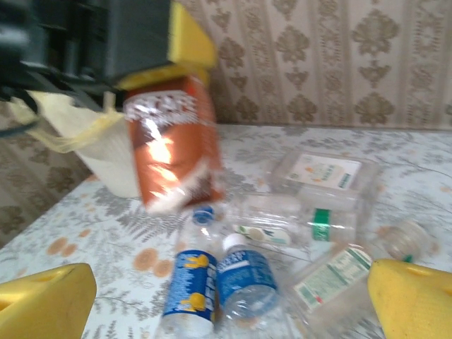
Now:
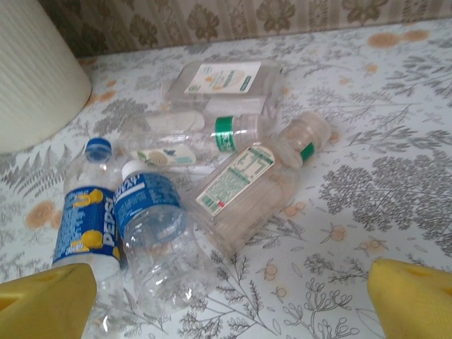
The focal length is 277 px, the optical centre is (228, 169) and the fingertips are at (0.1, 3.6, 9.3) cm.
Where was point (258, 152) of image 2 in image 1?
[356, 254]
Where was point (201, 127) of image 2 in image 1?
[298, 213]
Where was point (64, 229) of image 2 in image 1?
[175, 286]
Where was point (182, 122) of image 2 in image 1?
[282, 207]
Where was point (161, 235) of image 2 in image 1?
[250, 308]
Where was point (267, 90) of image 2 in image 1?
[365, 190]
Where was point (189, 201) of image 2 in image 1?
[287, 288]
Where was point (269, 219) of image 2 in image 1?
[359, 321]
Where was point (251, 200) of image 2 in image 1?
[348, 302]
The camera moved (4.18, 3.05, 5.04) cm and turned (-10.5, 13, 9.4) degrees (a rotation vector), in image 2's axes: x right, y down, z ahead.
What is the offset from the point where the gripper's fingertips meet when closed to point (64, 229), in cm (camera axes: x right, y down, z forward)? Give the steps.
In image 1: (175, 286)
Lens distortion: small
Corrected for the turn = (175, 286) rotated by (10.5, -13, -9.4) degrees = (128, 247)
Disparity in x = 128 - 64 = 64 px
Pixels from centre = 128 - 228 = -100 px
Depth = (focal length * move right - pixels from centre * move ahead) / disparity = (277 * 4.18 - (-100) * 5.04) / 64 = (1157.86 - (-504)) / 64 = 1661.86 / 64 = 26.0 cm
Right of the camera ~ -15.6 cm
Down from the camera ~ 5.7 cm
Offset = (right, down, depth) - fingertips = (-15.6, 5.7, 26.0) - (0.1, 3.6, 9.3) = (-15.7, 2.1, 16.7) cm
Between the fingers? no
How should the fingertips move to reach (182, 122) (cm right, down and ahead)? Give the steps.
In image 1: (282, 207)
Lens distortion: small
Corrected for the turn = (282, 207) rotated by (10.5, -13, -9.4) degrees = (220, 152)
Disparity in x = 220 - 182 = 38 px
Pixels from centre = 220 - 228 = -8 px
Depth = (focal length * move right - pixels from centre * move ahead) / disparity = (277 * 4.18 - (-8) * 5.04) / 38 = (1157.86 - (-40.32)) / 38 = 1198.18 / 38 = 31.5 cm
Right of the camera = (x - centre x) * depth / focal length = (182 - 228) * 31.5 / 277 = -5.2 cm
Down from the camera = (y - centre y) * depth / focal length = (122 - 169) * 31.5 / 277 = -5.3 cm
Offset = (right, down, depth) - fingertips = (-5.2, -5.3, 31.5) - (0.1, 3.6, 9.3) = (-5.3, -8.9, 22.2) cm
Between the fingers? no
